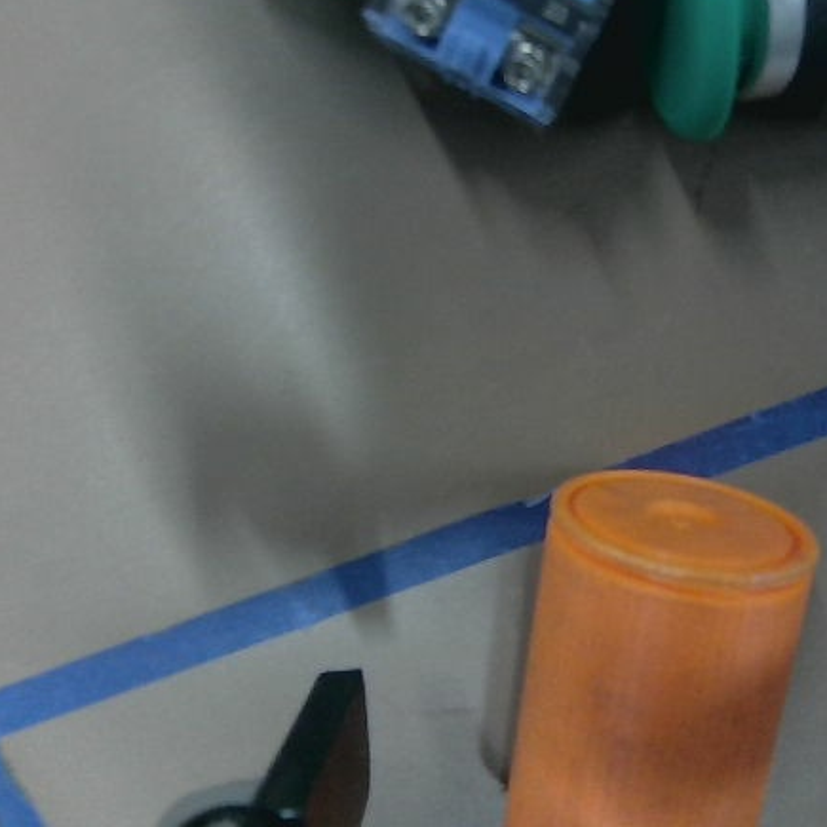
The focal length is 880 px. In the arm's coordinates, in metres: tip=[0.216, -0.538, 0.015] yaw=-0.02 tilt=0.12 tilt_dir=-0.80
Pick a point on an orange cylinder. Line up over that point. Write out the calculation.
Orange cylinder: pixel (664, 656)
Going straight down, the gripper lands at: (615, 690)
Error right in the image ≈ 0.005 m
Error up in the image ≈ 0.018 m
Image right, in the arm's axes = (cos(yaw), sin(yaw)) = (cos(-0.02), sin(-0.02)) = (1.000, -0.020)
Image up, in the arm's axes = (-sin(yaw), cos(yaw)) = (0.020, 1.000)
Move = error right × image right + error up × image up = 0.005 × (1.000, -0.020) + 0.018 × (0.020, 1.000) = (0.005, 0.018) m
New position = tip + move = (0.216, -0.538) + (0.005, 0.018) = (0.221, -0.520) m
Distance to move = √(0.005² + 0.018²) = 0.019 m
Lined up already (within 0.02 m)? 0.019 < 0.02, so yes
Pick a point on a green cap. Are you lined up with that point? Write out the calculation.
Green cap: pixel (704, 18)
Going straight down, the gripper lands at: (615, 690)
Error right in the image ≈ 0.012 m
Error up in the image ≈ 0.113 m
Image right, in the arm's axes = (cos(yaw), sin(yaw)) = (cos(-0.02), sin(-0.02)) = (1.000, -0.020)
Image up, in the arm's axes = (-sin(yaw), cos(yaw)) = (0.020, 1.000)
Move = error right × image right + error up × image up = 0.012 × (1.000, -0.020) + 0.113 × (0.020, 1.000) = (0.014, 0.113) m
New position = tip + move = (0.216, -0.538) + (0.014, 0.113) = (0.230, -0.425) m
Distance to move = √(0.014² + 0.113²) = 0.114 m
Lined up (within 0.02 m)? 0.114 ≥ 0.02, so no
